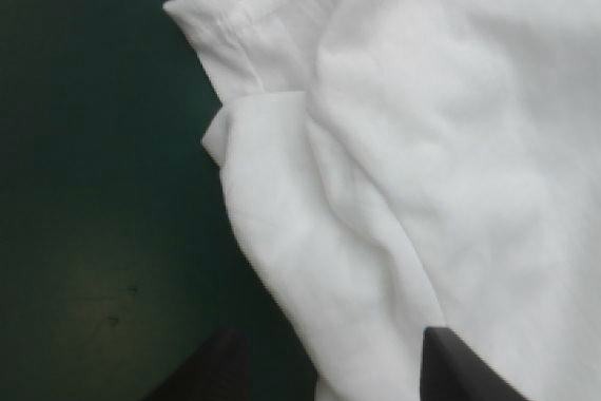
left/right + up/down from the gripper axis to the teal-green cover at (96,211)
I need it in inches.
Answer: left: 3.8 inches / up: 0.1 inches
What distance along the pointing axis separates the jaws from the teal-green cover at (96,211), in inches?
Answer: 4.0 inches
